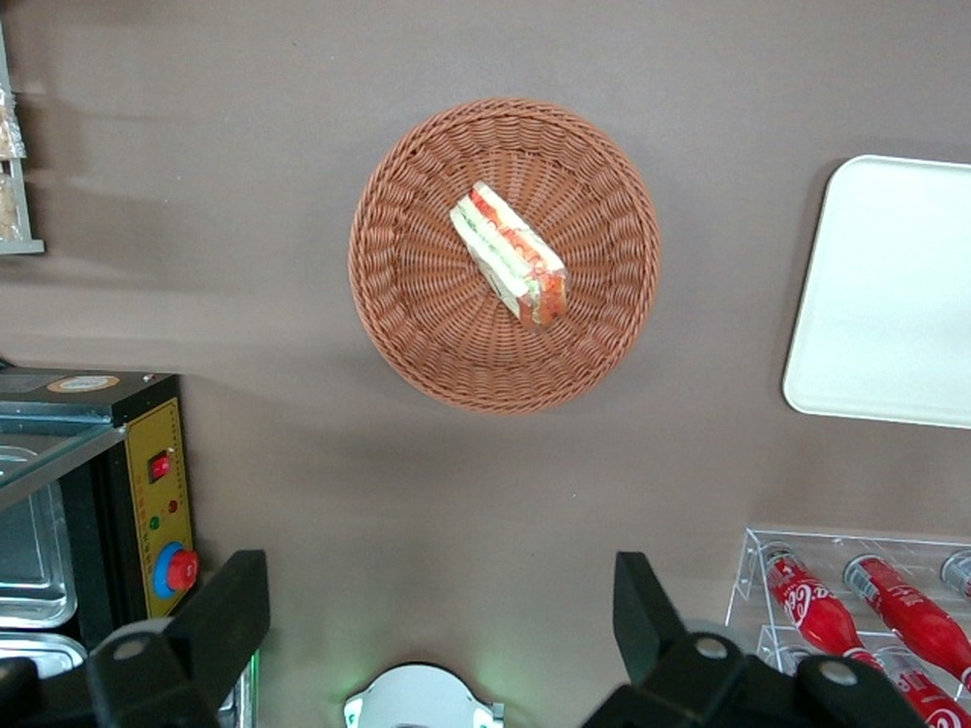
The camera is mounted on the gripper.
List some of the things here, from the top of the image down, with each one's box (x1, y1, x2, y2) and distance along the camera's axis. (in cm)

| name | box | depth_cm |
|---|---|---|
| round wicker basket | [349, 99, 660, 414] | 60.6 |
| white rectangular tray | [783, 156, 971, 428] | 61.2 |
| plastic-wrapped bread | [451, 182, 569, 329] | 49.6 |
| clear plastic bin | [727, 529, 971, 710] | 70.2 |
| red soda bottle | [762, 543, 880, 670] | 56.9 |
| red soda bottle | [844, 555, 971, 689] | 59.0 |
| red soda bottle | [875, 646, 971, 728] | 54.3 |

